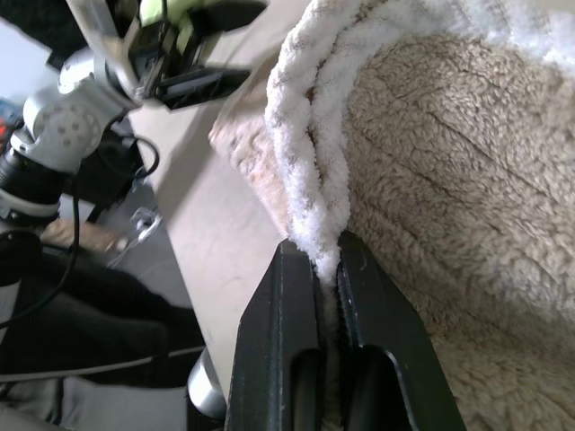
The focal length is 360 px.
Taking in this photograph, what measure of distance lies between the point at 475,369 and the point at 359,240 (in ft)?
0.115

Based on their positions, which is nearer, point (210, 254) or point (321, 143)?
point (321, 143)

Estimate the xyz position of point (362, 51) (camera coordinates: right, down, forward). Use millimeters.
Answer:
(22, -45, 99)

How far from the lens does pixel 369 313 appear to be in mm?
63

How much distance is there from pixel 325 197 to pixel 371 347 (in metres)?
0.032

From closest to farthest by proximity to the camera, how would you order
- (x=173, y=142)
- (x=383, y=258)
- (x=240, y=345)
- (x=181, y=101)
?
(x=240, y=345) → (x=383, y=258) → (x=181, y=101) → (x=173, y=142)

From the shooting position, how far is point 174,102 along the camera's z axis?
24.7 cm

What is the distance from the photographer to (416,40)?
9.9cm

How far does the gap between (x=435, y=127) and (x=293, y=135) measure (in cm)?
4.0

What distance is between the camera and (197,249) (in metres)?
0.282

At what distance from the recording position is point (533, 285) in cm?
7.4

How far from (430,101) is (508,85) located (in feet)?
0.057

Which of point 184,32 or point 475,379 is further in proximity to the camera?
point 184,32

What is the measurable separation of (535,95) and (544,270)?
4.0 cm

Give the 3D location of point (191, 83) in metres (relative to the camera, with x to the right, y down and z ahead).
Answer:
(-0.060, -0.085, 0.232)

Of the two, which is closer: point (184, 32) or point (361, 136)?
point (361, 136)

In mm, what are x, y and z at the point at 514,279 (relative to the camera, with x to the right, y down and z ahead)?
(49, 14, 76)

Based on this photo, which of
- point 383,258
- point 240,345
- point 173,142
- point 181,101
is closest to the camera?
point 240,345

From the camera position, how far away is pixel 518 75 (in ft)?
0.275

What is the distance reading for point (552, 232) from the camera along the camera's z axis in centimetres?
7.5

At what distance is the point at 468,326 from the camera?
0.267ft

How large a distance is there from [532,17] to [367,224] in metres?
0.062

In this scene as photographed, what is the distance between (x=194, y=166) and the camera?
325 mm
